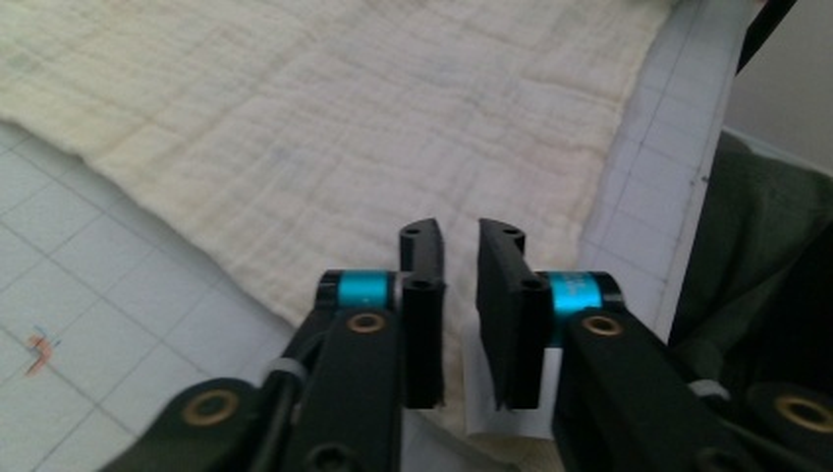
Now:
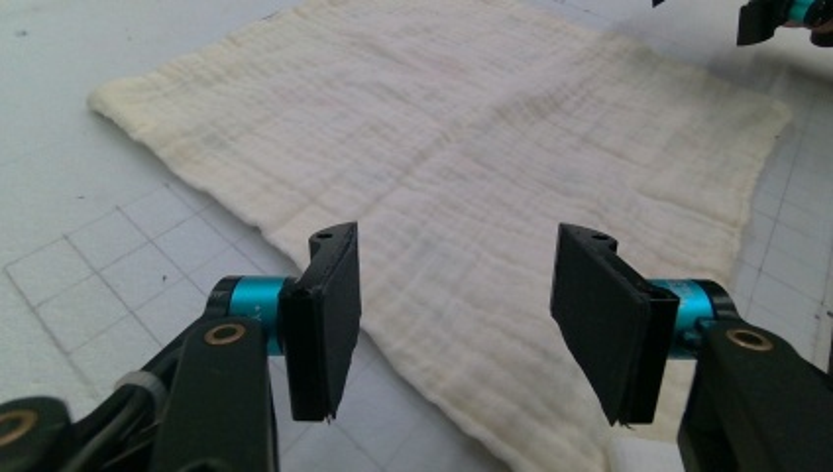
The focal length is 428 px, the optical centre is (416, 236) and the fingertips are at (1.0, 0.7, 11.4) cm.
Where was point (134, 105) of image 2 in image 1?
out of view
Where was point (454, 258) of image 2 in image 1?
[311, 164]
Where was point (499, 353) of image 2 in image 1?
[354, 255]
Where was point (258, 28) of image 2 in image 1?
out of view
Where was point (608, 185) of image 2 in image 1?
[487, 72]
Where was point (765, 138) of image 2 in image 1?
[659, 9]
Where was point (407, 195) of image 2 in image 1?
[261, 103]
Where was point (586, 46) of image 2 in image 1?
out of view
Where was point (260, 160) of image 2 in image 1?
[85, 81]
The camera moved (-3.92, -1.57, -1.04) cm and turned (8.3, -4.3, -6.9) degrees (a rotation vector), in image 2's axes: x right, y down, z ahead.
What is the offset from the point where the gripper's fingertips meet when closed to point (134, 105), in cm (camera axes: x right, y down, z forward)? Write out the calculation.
Same point in image 1: out of view, so can't triangulate
Depth by eye ≈ 21.2 cm
Right of the camera = (x - centre x) × depth / focal length = (134 - 416) × 21.2 / 428 = -14.0 cm
Down from the camera = (y - centre y) × depth / focal length = (105 - 236) × 21.2 / 428 = -6.5 cm
Offset = (right, down, depth) - fingertips = (-14.0, -6.5, 21.2) - (1.0, 0.7, 11.4) = (-15.0, -7.2, 9.8) cm
Is that point where the fingertips would close? no
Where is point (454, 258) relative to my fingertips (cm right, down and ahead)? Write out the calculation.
Same point in image 1: (311, 164)
Lens distortion: small
Without the rotation = (311, 164) rotated by (-8.3, 4.3, 6.9) degrees = (351, 217)
Shift in x = 351 - 454 = -103 px
Pixels from centre = 351 - 416 = -65 px
Depth = (focal length × move right - pixels from centre × move ahead) / shift = (428 × (-3.92) - (-65) × (-1.04)) / (-103) = (-1677.76 - 67.6) / (-103) = -1745.36 / (-103) = 16.9 cm
Right of the camera = (x - centre x) × depth / focal length = (454 - 416) × 16.9 / 428 = 1.5 cm
Down from the camera = (y - centre y) × depth / focal length = (258 - 236) × 16.9 / 428 = 0.9 cm
Offset = (right, down, depth) - fingertips = (1.5, 0.9, 16.9) - (1.0, 0.7, 11.4) = (0.5, 0.2, 5.5) cm
Is that point where the fingertips would close? no
